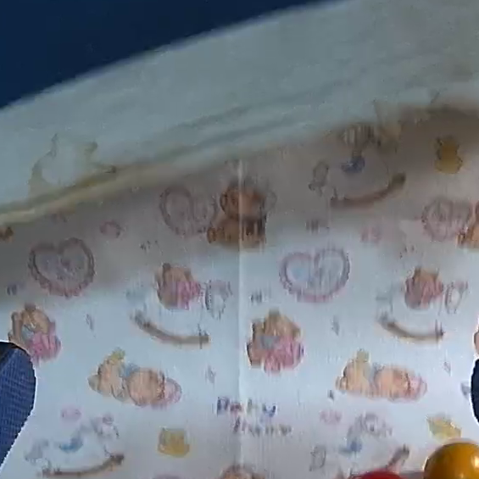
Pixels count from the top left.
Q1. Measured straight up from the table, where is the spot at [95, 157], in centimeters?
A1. It's 13.6 cm up.

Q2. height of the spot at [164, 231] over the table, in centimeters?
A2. It's 8.1 cm up.

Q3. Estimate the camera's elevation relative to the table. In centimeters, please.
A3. It's 18.3 cm up.

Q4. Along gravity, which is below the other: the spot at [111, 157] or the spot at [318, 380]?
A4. It's the spot at [318, 380].

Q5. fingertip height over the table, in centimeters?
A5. I'd estimate 10.7 cm.

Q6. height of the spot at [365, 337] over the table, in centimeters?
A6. Its height is 1.9 cm.

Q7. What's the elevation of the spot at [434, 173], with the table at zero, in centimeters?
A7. It's 11.1 cm up.

